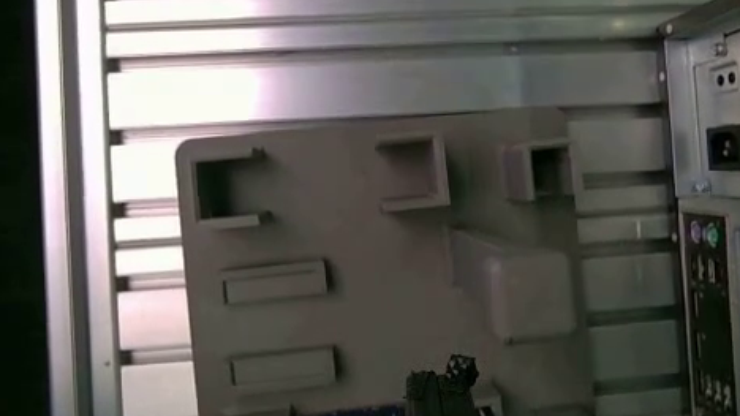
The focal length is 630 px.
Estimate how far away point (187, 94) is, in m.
0.344
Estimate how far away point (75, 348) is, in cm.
33.3
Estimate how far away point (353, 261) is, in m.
0.341
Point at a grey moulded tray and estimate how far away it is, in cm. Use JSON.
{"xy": [362, 252], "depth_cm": 34.2}
